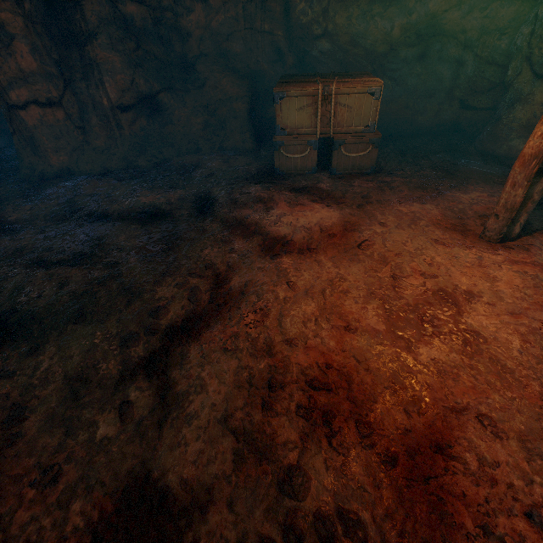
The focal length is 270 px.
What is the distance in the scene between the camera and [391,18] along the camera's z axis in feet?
22.3

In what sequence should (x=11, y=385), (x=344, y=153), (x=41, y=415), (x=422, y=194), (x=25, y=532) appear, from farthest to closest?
(x=344, y=153), (x=422, y=194), (x=11, y=385), (x=41, y=415), (x=25, y=532)

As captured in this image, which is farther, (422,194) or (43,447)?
(422,194)

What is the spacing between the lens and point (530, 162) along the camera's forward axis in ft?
10.5

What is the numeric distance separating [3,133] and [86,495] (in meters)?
13.6

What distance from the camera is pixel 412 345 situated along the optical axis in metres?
2.75

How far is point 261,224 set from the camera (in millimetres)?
4719

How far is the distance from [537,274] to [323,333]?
2.87 metres

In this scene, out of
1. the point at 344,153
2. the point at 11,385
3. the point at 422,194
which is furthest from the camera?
the point at 344,153

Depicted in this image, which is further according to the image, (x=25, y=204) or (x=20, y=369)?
(x=25, y=204)

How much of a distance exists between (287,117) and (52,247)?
16.4 ft

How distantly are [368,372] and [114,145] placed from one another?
820 cm

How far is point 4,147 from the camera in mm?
10133

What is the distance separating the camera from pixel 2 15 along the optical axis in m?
5.23

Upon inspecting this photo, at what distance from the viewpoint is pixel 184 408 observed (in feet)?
7.85

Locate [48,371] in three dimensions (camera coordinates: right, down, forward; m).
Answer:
(-2.21, 0.99, 2.69)

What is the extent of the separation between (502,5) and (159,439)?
10.3 m

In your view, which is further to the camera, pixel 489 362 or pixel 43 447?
pixel 489 362

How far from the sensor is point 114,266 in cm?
395

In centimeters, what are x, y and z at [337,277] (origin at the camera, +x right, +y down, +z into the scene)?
(87, 8, 357)

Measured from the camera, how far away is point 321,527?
5.65 ft

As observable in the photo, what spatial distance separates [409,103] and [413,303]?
24.1 feet

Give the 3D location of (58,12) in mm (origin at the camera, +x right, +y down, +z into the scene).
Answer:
(-4854, -5896, 6176)
